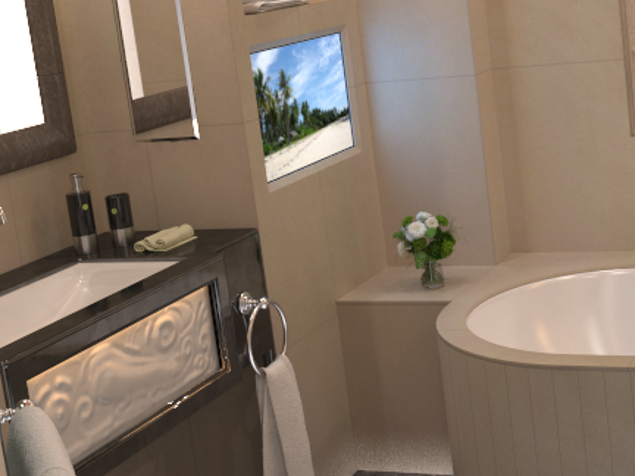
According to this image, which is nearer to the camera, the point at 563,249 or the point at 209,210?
the point at 209,210

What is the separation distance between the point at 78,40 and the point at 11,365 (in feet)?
4.28

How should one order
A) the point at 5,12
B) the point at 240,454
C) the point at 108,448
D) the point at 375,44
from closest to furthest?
the point at 108,448 < the point at 5,12 < the point at 240,454 < the point at 375,44

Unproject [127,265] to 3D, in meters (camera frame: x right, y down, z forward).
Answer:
(-0.48, 0.07, 3.35)

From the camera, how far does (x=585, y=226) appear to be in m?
4.04

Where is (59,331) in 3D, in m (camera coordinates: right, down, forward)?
(-0.52, 0.19, 2.72)

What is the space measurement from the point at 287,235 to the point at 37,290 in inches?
28.2

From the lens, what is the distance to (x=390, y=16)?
400cm

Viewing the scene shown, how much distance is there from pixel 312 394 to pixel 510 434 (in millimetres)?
749

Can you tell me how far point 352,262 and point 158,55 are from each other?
914 mm

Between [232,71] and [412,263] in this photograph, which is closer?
[232,71]

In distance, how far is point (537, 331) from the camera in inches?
150

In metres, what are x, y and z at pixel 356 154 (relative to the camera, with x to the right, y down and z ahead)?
(0.12, -0.26, 4.03)

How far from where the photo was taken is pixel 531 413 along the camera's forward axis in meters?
3.12

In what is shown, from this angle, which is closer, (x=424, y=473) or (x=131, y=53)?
(x=131, y=53)

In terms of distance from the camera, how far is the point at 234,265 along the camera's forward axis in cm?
338

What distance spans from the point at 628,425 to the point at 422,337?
0.90m

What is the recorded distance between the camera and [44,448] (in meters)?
1.75

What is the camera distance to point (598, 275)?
12.7 feet

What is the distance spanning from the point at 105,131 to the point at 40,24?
14.2 inches

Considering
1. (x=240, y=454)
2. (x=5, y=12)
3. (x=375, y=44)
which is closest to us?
(x=5, y=12)

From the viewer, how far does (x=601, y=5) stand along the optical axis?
12.6 ft

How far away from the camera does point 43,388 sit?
8.85ft
